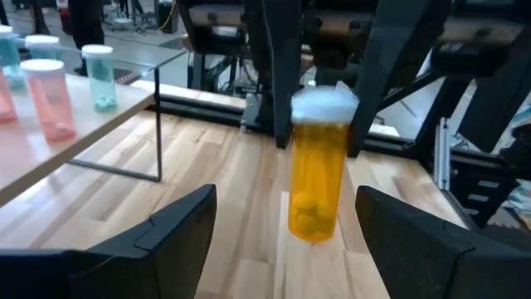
left/right distance from the fingertips to the pink bottle @ <43, 71>
=> Left 17.6 centimeters.
How far ahead of the fingertips is the pink bottle @ <43, 71>, measured along the gripper's pointing direction?
=> Approx. 10.8 centimeters.
